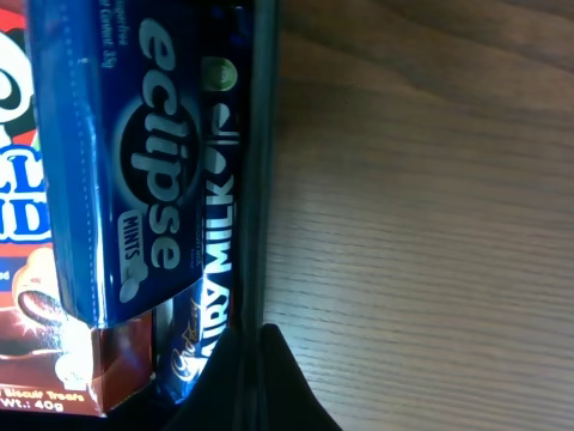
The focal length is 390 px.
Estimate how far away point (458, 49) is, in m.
0.135
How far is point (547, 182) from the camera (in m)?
0.145
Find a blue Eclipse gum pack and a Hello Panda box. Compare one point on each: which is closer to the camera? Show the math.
Blue Eclipse gum pack: pixel (114, 47), depth ≈ 8.1 cm
Hello Panda box: pixel (13, 357), depth ≈ 11.9 cm
Depths: 8.1 < 11.9
Answer: blue Eclipse gum pack
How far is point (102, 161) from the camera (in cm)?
8.4
